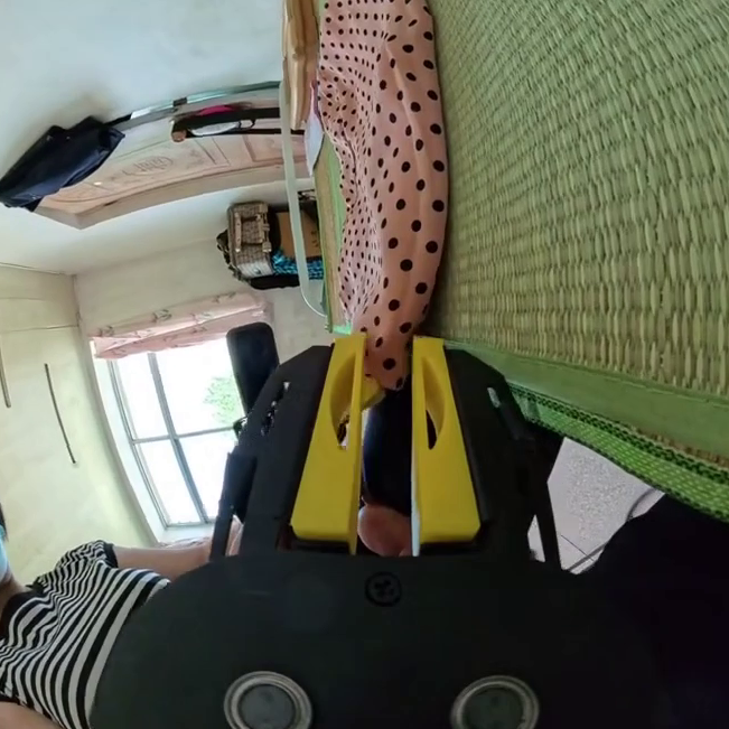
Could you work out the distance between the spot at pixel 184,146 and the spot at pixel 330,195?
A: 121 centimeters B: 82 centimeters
A: 121 centimeters
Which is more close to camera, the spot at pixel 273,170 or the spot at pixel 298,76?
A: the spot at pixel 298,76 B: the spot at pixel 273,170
A: the spot at pixel 298,76
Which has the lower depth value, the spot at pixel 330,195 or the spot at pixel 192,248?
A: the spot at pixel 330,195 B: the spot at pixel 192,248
A: the spot at pixel 330,195
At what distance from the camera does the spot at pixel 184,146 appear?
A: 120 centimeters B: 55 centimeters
A: 120 centimeters
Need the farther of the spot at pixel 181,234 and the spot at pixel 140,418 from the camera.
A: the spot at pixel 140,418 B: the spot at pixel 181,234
A: the spot at pixel 140,418
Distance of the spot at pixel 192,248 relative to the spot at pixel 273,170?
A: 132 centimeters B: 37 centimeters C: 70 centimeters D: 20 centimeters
A: 132 centimeters
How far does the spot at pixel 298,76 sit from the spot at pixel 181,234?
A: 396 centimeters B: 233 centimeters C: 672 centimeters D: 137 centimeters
B: 233 centimeters
